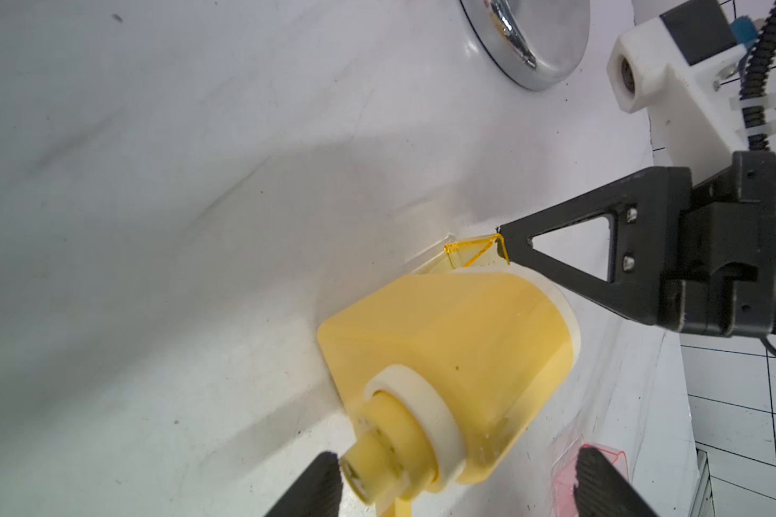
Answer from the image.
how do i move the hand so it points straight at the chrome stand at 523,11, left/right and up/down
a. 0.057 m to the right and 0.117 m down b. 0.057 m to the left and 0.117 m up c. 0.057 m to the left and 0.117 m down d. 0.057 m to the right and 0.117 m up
d
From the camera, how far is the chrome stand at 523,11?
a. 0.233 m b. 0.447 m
a
